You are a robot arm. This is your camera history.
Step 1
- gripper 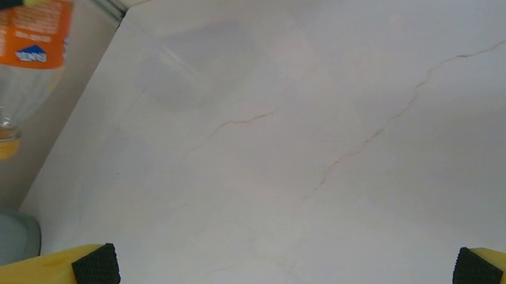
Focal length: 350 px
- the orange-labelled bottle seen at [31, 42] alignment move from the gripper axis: left 16.5 cm; up 2.8 cm
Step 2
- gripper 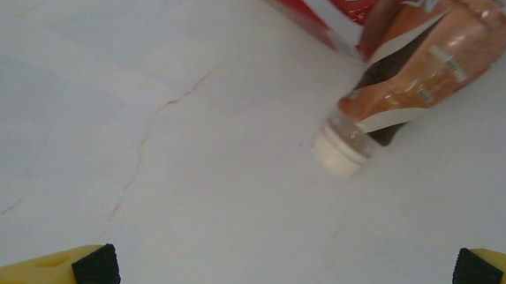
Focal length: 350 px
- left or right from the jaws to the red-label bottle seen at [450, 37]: right
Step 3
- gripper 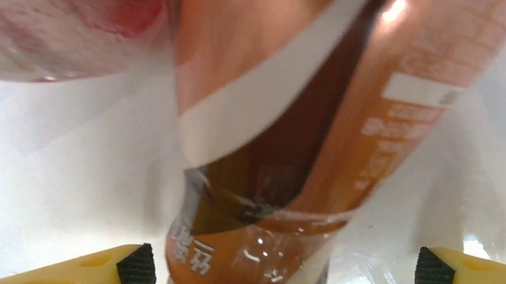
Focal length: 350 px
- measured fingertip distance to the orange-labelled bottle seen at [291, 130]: 5.0 cm
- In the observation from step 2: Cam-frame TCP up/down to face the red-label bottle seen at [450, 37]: up
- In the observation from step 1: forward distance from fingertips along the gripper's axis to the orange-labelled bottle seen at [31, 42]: 15.7 cm
